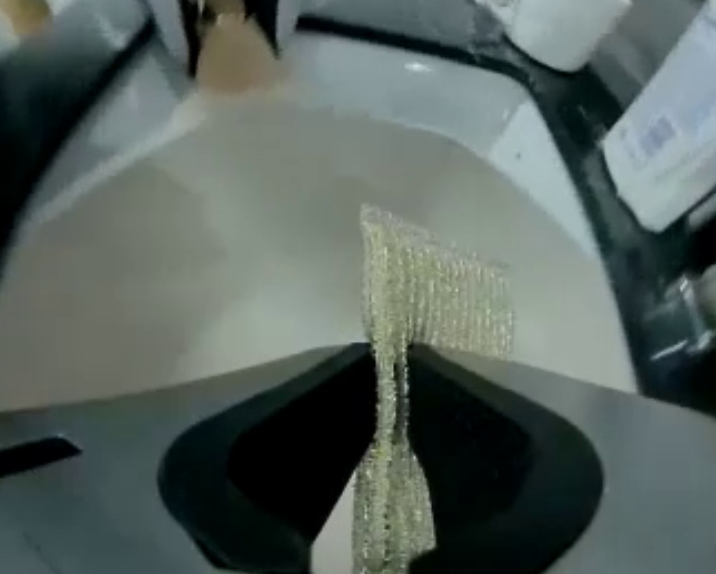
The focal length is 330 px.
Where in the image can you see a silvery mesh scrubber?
(425, 290)

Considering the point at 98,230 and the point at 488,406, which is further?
the point at 98,230

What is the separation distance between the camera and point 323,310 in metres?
0.228

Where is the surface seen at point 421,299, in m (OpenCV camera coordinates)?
(0.023, 0.005, 0.125)

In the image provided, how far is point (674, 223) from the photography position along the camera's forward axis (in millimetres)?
182

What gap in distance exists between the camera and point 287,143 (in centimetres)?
17.9

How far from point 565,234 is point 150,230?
0.799ft

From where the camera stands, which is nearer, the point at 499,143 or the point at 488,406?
the point at 488,406

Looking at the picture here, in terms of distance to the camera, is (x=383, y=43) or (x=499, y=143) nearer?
(x=383, y=43)

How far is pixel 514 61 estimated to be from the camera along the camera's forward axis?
0.739 ft

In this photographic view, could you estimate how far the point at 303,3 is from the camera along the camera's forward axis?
0.204 meters

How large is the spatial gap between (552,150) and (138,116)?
283 millimetres

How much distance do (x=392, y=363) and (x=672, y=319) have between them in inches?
6.77

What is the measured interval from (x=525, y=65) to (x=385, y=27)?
5.19 inches

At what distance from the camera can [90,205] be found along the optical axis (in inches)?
5.33

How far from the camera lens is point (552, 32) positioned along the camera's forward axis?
201 millimetres

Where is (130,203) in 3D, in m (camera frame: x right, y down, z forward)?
(-0.115, -0.034, 0.151)

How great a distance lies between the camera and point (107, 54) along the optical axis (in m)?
0.148
